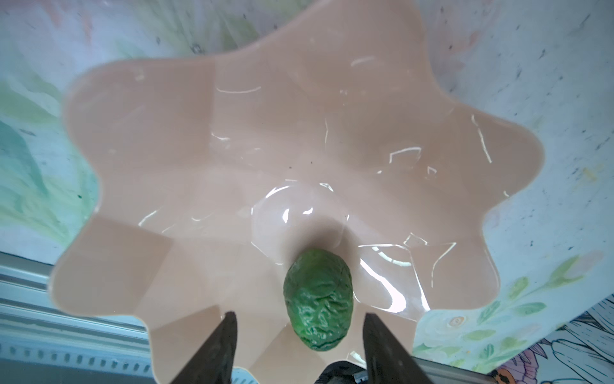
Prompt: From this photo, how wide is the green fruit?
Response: 4.7 cm.

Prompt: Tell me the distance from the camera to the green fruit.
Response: 14.0 cm.

